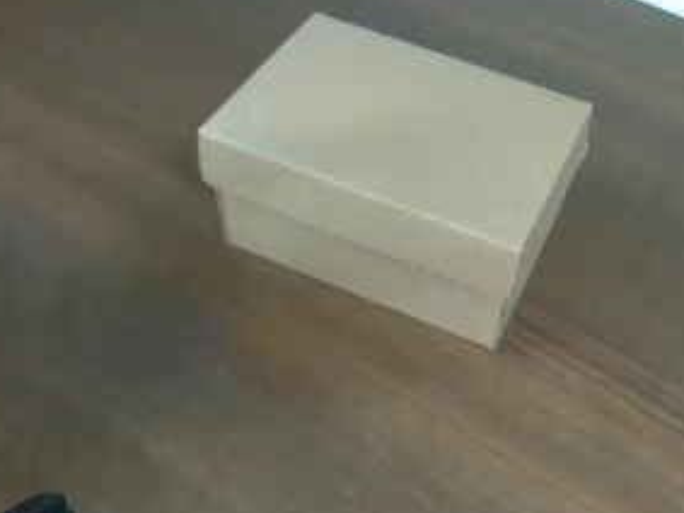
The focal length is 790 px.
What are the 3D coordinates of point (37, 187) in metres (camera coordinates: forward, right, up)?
(0.580, -0.207, 0.048)

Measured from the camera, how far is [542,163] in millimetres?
441

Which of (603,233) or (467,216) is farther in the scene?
(603,233)

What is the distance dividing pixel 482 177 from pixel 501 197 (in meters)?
0.02

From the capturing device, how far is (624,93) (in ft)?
2.09

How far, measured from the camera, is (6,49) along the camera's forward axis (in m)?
0.68

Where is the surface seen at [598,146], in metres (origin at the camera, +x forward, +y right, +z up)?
(0.597, 0.203, 0.087)

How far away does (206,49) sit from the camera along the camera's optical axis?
0.68m

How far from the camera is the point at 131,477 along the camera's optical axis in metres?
0.44

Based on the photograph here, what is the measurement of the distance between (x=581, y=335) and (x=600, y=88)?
25.7 centimetres

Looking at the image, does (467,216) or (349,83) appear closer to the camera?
(467,216)

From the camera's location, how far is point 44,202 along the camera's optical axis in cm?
57.0

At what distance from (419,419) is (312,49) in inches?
9.51

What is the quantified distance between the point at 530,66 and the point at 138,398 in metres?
0.41

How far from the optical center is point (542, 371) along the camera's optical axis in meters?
0.47

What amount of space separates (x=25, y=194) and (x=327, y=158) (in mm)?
244

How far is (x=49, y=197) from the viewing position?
22.57 inches

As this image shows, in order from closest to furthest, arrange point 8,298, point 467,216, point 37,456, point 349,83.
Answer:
point 467,216 → point 37,456 → point 349,83 → point 8,298

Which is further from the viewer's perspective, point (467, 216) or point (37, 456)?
point (37, 456)

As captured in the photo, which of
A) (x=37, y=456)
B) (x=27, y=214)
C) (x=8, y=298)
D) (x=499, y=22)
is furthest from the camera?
(x=499, y=22)

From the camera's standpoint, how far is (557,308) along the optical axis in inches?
19.72

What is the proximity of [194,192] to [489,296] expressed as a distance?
238 mm

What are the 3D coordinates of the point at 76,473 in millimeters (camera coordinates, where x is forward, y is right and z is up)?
(446, -139, -116)
